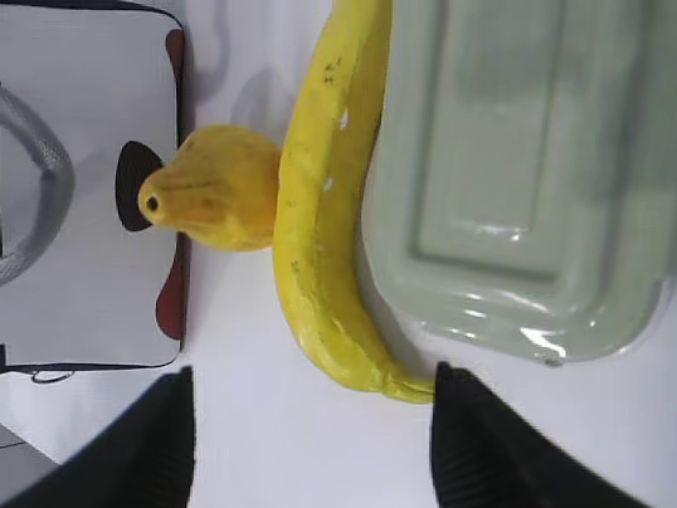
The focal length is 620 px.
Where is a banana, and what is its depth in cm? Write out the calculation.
Location: (336, 113)
Endpoints: (322, 33), (360, 389)
Apparent size = sqrt((360 - 322)^2 + (389 - 33)^2) = 358 px
Physical size ≈ 16.6 cm
Depth = focal length * physical size / apparent size = 620 * 16.6 / 358 = 28.7 cm
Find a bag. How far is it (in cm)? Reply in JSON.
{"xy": [43, 101], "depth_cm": 34.7}
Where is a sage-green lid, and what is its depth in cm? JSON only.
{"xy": [535, 185], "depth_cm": 18.6}
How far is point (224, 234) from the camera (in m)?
0.319
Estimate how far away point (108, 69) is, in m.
0.379
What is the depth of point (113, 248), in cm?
37.6
